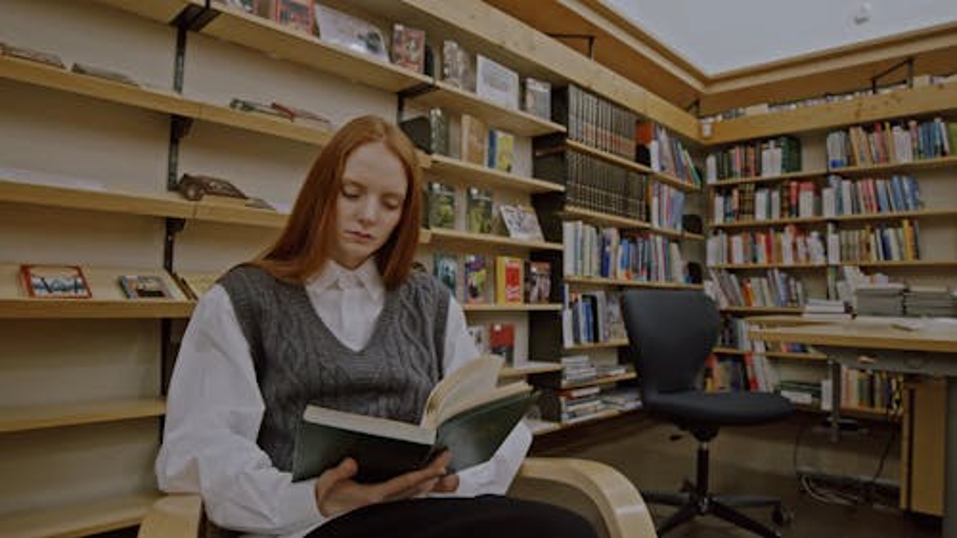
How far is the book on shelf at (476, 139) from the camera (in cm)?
268.6
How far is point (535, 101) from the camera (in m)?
3.020
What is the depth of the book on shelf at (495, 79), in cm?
278.2
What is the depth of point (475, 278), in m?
2.770
